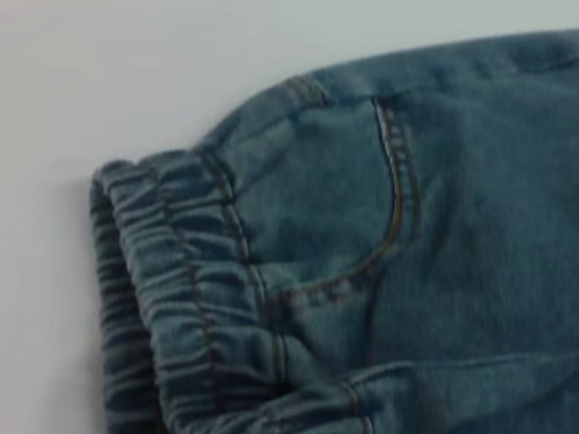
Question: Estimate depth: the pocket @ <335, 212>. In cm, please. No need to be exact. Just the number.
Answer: 31

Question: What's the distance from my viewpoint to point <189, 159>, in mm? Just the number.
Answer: 304

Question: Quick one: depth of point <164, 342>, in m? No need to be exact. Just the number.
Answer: 0.26

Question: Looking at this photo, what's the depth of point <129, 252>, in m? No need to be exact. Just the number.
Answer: 0.27

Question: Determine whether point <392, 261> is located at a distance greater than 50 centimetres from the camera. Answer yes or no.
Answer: No

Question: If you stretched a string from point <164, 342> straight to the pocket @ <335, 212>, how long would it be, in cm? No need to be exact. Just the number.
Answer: 9

